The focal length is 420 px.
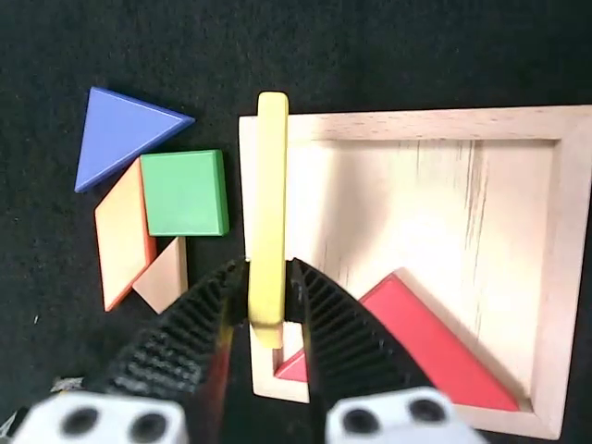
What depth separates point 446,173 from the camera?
152 millimetres

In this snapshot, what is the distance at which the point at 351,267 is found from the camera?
0.168m

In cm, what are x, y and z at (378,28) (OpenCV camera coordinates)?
(3.2, -6.7, 15.1)

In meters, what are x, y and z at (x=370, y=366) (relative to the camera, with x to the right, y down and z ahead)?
(0.017, 0.032, 0.089)

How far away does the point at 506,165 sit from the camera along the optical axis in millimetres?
146

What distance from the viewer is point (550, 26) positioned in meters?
0.137

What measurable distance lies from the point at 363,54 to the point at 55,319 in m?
0.201

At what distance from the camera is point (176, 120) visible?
0.173 meters

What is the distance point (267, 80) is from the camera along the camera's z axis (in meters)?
0.167

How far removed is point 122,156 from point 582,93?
175 millimetres

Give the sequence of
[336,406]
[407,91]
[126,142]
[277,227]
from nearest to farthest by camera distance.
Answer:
1. [336,406]
2. [277,227]
3. [407,91]
4. [126,142]

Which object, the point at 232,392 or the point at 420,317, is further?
the point at 232,392

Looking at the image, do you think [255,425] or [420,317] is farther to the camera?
[255,425]

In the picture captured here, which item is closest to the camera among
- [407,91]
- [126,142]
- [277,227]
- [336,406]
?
[336,406]

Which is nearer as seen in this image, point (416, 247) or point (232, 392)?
point (416, 247)

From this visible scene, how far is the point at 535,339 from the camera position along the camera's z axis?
154mm

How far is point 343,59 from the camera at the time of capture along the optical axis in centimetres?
15.7

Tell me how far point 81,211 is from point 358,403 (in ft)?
0.570

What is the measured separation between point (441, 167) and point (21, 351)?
239mm

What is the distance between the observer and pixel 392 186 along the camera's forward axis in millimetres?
158

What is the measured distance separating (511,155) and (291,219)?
8.3 cm

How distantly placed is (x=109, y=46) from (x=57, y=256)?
106mm

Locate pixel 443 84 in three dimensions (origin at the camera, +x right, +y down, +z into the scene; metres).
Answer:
(0.054, -0.046, 0.149)
